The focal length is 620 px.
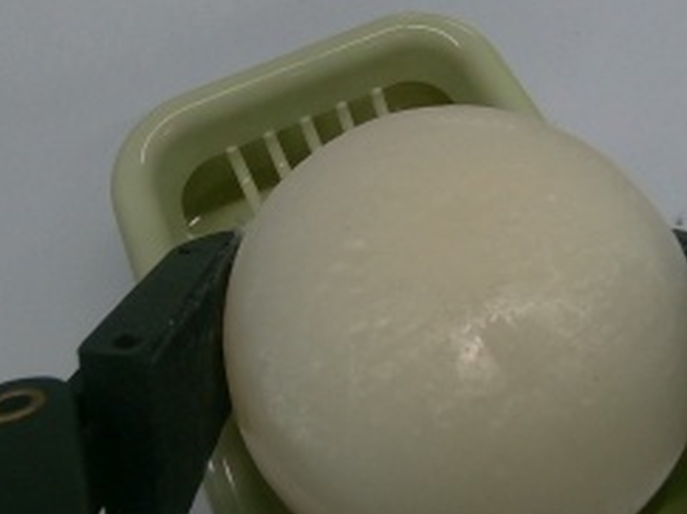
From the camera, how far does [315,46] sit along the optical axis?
130mm

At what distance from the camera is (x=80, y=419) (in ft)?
0.222

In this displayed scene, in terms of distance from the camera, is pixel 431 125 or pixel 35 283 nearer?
pixel 431 125

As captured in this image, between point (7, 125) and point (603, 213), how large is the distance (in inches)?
6.12

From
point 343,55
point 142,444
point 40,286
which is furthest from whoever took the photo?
point 40,286

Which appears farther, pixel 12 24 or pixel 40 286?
pixel 12 24

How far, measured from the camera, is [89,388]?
6.9 cm

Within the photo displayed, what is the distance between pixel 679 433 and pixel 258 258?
0.057 metres

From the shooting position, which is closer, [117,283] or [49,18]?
[117,283]

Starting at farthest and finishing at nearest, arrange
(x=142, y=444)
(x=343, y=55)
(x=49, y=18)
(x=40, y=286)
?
(x=49, y=18) → (x=40, y=286) → (x=343, y=55) → (x=142, y=444)

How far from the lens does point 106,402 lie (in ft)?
0.227

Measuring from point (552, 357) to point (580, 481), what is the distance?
1.4 centimetres

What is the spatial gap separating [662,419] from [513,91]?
2.95 inches

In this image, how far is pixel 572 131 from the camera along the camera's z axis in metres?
0.153

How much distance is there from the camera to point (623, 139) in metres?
0.151

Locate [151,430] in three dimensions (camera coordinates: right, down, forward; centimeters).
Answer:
(-2.1, 1.9, 6.9)

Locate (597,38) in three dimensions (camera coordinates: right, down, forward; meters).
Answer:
(0.070, -0.060, 0.162)

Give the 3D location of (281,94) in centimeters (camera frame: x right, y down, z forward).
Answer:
(-1.3, -3.4, 13.0)

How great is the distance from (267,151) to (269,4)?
0.202ft

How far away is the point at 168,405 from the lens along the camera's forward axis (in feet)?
0.233

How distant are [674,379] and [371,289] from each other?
39mm

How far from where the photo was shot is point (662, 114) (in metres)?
0.153

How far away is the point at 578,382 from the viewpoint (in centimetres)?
6.8
